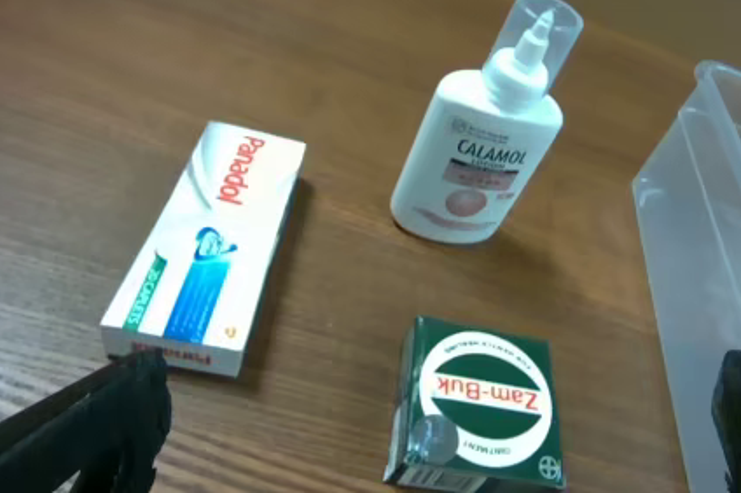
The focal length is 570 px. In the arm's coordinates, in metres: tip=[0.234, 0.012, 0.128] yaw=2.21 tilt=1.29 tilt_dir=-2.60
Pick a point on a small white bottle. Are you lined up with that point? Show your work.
Small white bottle: pixel (491, 123)
Spot straight below the gripper: below the image
Offset right in the image ≈ 0.041 m
Offset up in the image ≈ 0.154 m
Image right, in the arm's axes = (cos(yaw), sin(yaw)) = (cos(2.21), sin(2.21)) = (-0.597, 0.803)
Image up, in the arm's axes = (-sin(yaw), cos(yaw)) = (-0.803, -0.597)
Move = offset right · image right + offset up · image up = 0.041 · (-0.597, 0.803) + 0.154 · (-0.803, -0.597) = (-0.148, -0.059) m
Goal = tip + move = (0.234, 0.012) + (-0.148, -0.059) = (0.086, -0.047) m
Distance to move = √((-0.148)² + (-0.059)²) = 0.159 m
Lined up (within 0.02 m)? 0.159 ≥ 0.02, so no
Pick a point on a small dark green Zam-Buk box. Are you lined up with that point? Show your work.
Small dark green Zam-Buk box: pixel (476, 416)
Spot straight below the gripper: below the image
Offset right in the image ≈ 0.054 m
Offset up in the image ≈ 0.051 m
Image right, in the arm's axes = (cos(yaw), sin(yaw)) = (cos(2.21), sin(2.21)) = (-0.597, 0.803)
Image up, in the arm's axes = (-sin(yaw), cos(yaw)) = (-0.803, -0.597)
Move = offset right · image right + offset up · image up = 0.054 · (-0.597, 0.803) + 0.051 · (-0.803, -0.597) = (-0.073, 0.013) m
Goal = tip + move = (0.234, 0.012) + (-0.073, 0.013) = (0.161, 0.025) m
Distance to move = √((-0.073)² + 0.013²) = 0.074 m
Lined up (within 0.02 m)? 0.074 ≥ 0.02, so no
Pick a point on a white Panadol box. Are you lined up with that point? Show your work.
White Panadol box: pixel (186, 301)
Spot straight below the gripper: below the image
Offset right in the image ≈ -0.064 m
Offset up in the image ≈ 0.079 m
Image right, in the arm's axes = (cos(yaw), sin(yaw)) = (cos(2.21), sin(2.21)) = (-0.597, 0.803)
Image up, in the arm's axes = (-sin(yaw), cos(yaw)) = (-0.803, -0.597)
Move = offset right · image right + offset up · image up = -0.064 · (-0.597, 0.803) + 0.079 · (-0.803, -0.597) = (-0.025, -0.099) m
Goal = tip + move = (0.234, 0.012) + (-0.025, -0.099) = (0.209, -0.087) m
Distance to move = √((-0.025)² + (-0.099)²) = 0.102 m
Lined up (within 0.02 m)? 0.102 ≥ 0.02, so no
